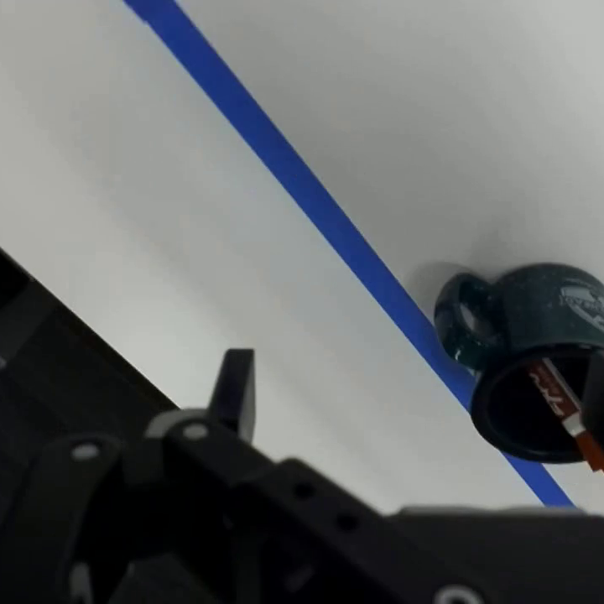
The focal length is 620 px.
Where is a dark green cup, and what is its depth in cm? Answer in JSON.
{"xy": [529, 317], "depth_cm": 37.3}
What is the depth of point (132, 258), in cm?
48.8
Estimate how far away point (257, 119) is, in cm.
39.4
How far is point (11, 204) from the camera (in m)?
0.479
